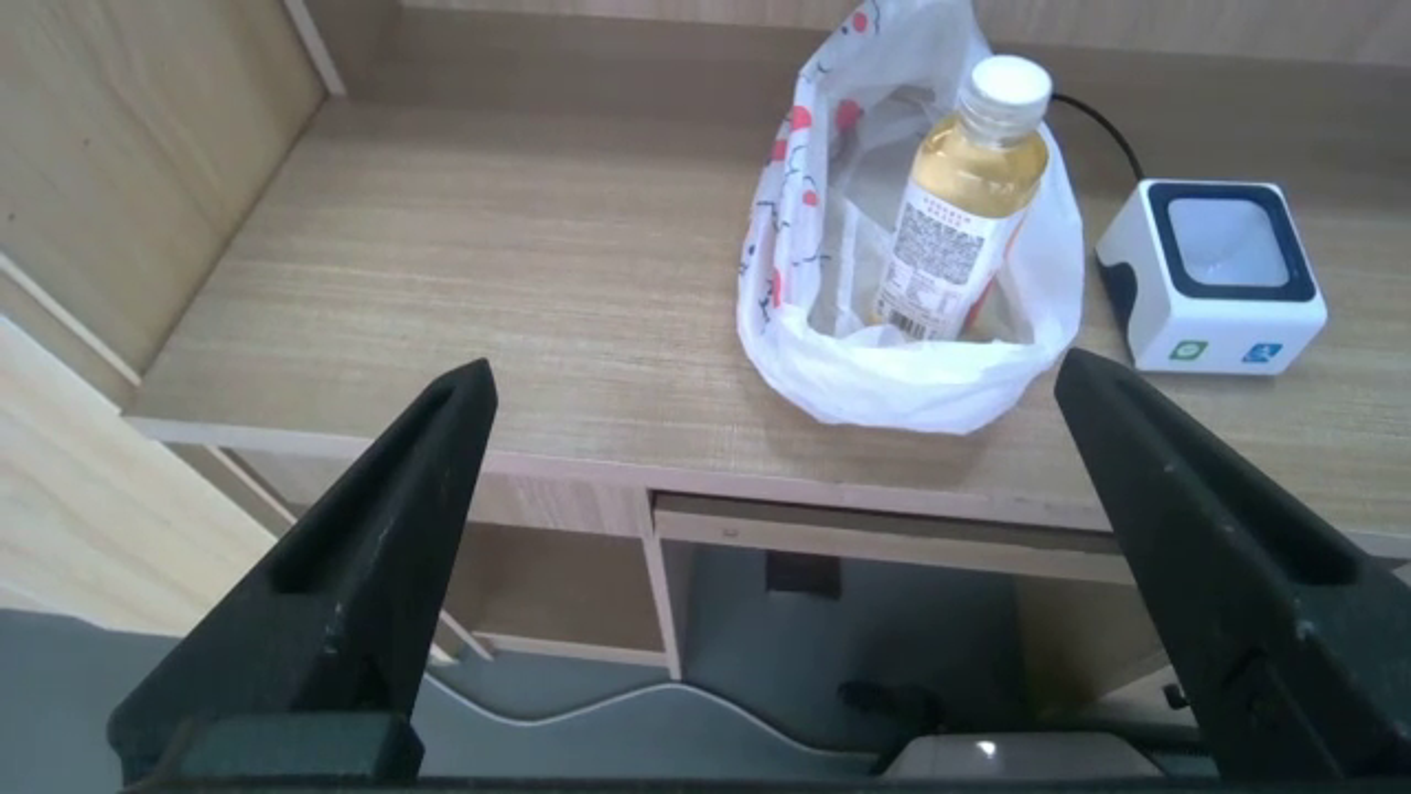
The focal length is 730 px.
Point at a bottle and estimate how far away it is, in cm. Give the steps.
Location: (982, 155)
Edge pixels: (911, 171), (1019, 221)
Size in pixels = √((1019 - 911)² + (221 - 171)²) = 119 px
True size ≈ 5.8 cm
Depth = focal length × true size / size in pixels = 730 × 5.8 / 119 = 35.6 cm
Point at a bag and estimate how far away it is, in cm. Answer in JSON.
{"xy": [874, 378], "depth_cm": 35.9}
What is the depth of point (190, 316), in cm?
46.7
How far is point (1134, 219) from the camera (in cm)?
45.0
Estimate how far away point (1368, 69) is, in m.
0.638
